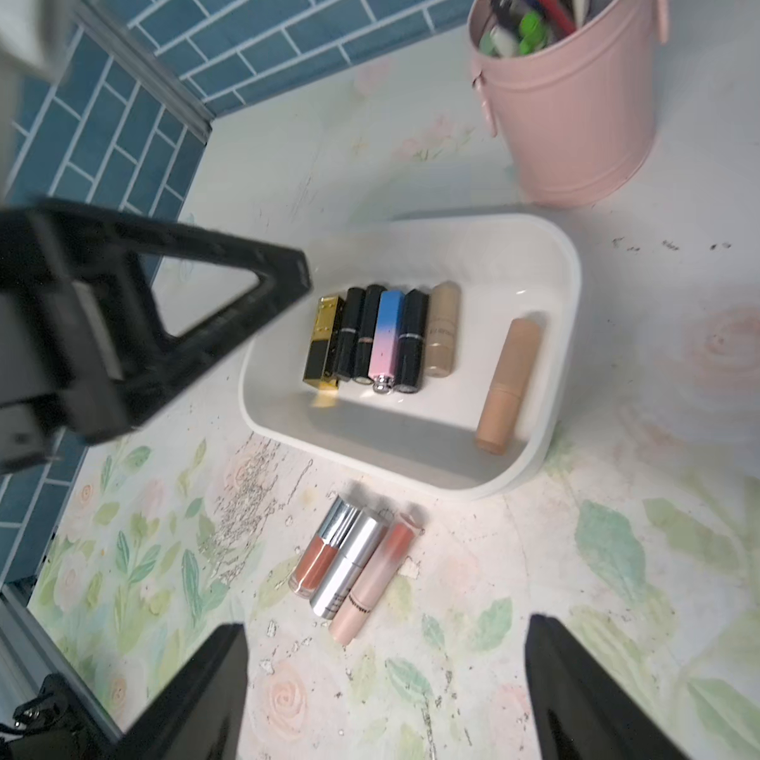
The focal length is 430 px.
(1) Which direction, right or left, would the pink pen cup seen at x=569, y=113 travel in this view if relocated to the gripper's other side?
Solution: left
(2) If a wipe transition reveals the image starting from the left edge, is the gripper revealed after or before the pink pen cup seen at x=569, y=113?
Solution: before
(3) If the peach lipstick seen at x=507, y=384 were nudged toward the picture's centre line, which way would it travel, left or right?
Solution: left
